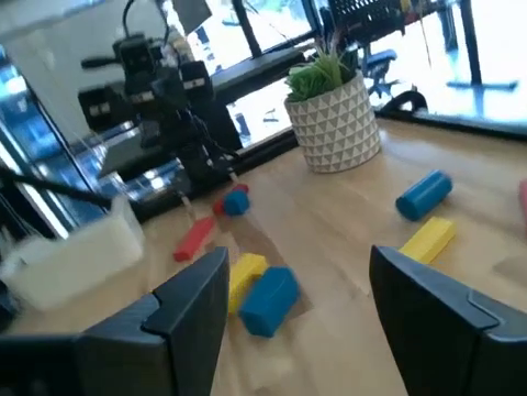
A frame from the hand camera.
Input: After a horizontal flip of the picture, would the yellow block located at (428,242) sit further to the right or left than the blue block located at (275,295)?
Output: Left.
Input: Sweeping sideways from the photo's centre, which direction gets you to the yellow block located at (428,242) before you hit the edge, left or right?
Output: Right.
